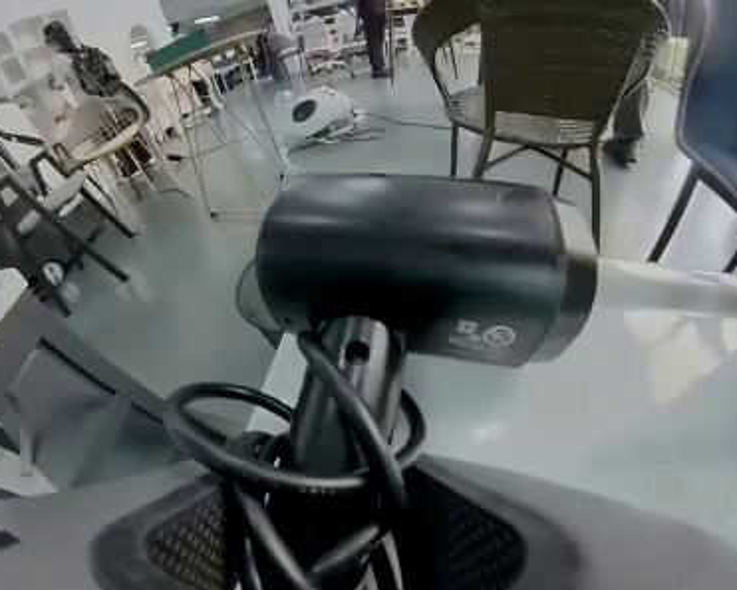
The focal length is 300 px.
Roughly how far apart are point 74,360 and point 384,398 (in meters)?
0.643

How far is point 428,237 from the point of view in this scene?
11.0 cm

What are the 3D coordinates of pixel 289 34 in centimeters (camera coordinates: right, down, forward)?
(-111.3, -397.1, 366.2)

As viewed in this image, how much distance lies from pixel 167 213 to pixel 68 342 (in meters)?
1.283

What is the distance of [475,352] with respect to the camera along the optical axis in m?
0.124

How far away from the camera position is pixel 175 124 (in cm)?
277.2

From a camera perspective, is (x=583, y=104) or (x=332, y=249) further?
(x=583, y=104)

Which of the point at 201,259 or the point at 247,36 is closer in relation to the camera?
the point at 247,36

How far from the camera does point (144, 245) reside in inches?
48.54

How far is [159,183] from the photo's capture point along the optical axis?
1.790 meters

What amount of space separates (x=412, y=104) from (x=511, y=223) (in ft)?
7.726

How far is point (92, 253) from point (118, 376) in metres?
0.748

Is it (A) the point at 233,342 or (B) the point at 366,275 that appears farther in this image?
(A) the point at 233,342

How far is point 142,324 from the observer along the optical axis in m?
0.881

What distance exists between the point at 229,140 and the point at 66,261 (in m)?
1.494

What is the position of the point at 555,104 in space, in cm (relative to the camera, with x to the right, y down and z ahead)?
(35.1, -35.4, 46.7)

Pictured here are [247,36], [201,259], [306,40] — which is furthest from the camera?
[306,40]

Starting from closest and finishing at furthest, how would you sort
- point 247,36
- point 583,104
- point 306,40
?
point 583,104
point 247,36
point 306,40

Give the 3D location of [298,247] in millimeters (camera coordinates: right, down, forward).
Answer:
(-26, -18, 112)

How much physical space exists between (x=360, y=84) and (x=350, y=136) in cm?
168.2

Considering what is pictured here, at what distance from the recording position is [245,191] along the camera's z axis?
4.596ft

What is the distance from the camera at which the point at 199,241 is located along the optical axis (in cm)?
116.1

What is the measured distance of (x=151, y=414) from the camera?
601 mm
